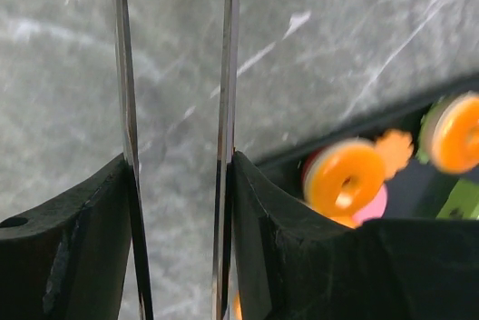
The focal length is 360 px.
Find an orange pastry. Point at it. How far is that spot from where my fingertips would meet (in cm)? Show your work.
Where the fingertips would meet: pixel (182, 158), depth ≈ 14.9 cm
Orange pastry: pixel (449, 133), depth ≈ 29.7 cm
Ahead = object depth − fingertip depth = 29.7 − 14.9 = 14.8 cm
Right of the fingertips ≈ 21.9 cm
Down from the fingertips ≈ -0.2 cm
Total distance = √(ahead² + right² + down²) = √(14.8² + 21.9² + (-0.2)²) = 26.4 cm
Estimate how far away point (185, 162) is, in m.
0.28
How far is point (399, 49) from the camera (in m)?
0.30
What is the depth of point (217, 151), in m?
0.28
